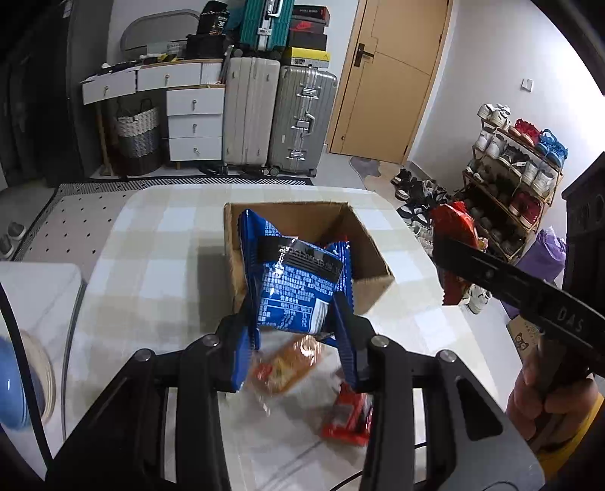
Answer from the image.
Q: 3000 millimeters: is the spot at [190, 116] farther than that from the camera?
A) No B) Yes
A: A
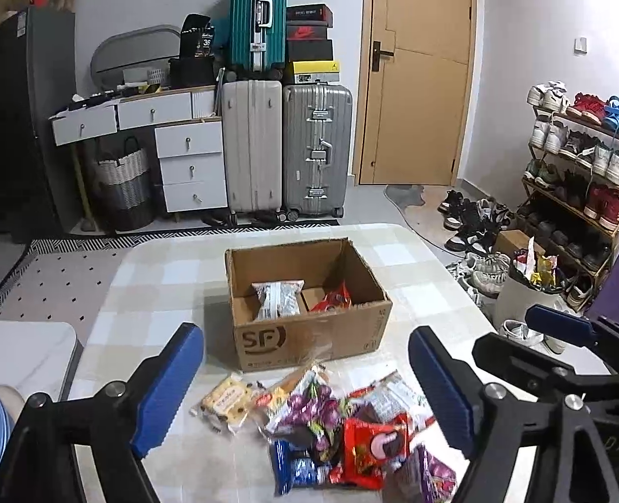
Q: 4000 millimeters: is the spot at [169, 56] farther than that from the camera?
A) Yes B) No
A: B
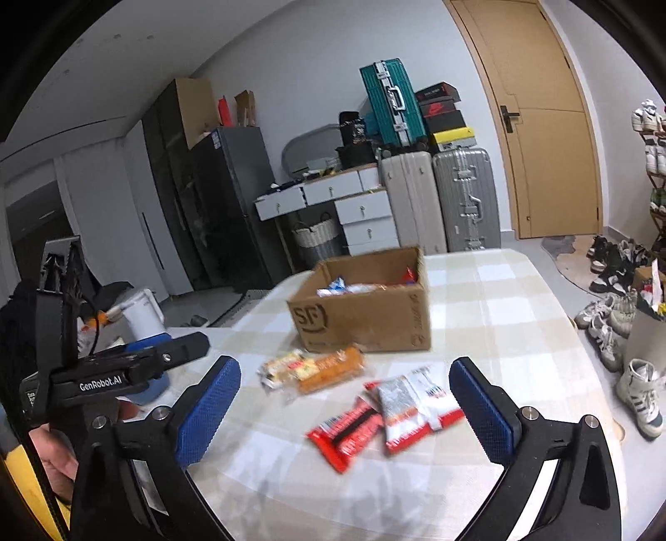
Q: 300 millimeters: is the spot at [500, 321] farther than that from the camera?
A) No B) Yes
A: B
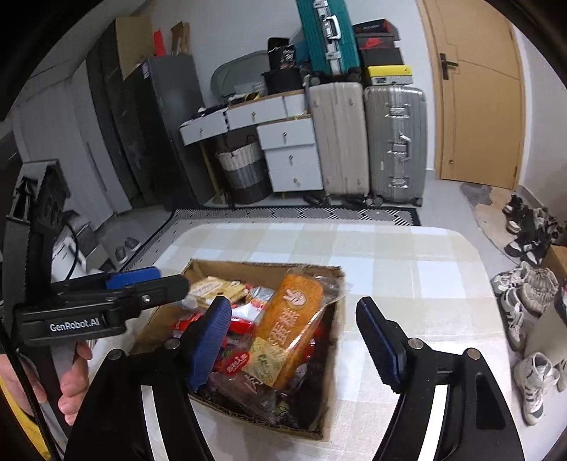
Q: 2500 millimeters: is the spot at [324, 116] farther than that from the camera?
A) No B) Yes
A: A
